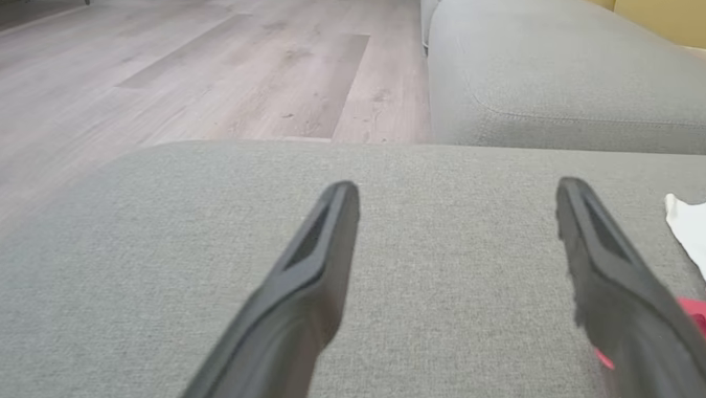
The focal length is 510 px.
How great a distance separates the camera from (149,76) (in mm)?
1850

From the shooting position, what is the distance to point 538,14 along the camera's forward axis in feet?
3.835

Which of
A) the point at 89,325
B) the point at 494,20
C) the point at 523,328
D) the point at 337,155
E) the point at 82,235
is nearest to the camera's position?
the point at 523,328

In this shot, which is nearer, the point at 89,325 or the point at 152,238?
the point at 89,325

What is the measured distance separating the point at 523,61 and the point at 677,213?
1.767 ft

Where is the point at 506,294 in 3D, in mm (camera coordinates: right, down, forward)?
(92, 58, 303)

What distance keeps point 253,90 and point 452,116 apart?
1049mm

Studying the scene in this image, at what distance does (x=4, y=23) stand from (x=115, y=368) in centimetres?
272.8

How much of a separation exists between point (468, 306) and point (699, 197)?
0.247 metres

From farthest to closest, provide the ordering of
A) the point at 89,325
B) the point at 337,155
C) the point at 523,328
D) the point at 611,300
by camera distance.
the point at 337,155, the point at 89,325, the point at 523,328, the point at 611,300

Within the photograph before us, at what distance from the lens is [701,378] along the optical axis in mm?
57

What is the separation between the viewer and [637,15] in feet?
4.452

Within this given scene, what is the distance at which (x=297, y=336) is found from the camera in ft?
0.261

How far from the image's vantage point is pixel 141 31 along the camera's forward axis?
2.390 m

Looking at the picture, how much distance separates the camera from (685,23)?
1092 millimetres

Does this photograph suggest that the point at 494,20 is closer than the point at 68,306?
No

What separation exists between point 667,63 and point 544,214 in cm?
69.6

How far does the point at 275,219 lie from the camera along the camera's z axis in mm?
391

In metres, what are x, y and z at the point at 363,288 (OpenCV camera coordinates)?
(0.007, 0.053, 0.318)

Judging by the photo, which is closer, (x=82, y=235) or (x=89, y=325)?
(x=89, y=325)

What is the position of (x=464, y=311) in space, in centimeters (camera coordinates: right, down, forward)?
(6.5, 6.5, 29.6)

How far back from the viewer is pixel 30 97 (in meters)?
1.673

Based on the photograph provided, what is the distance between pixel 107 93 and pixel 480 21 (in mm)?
1184
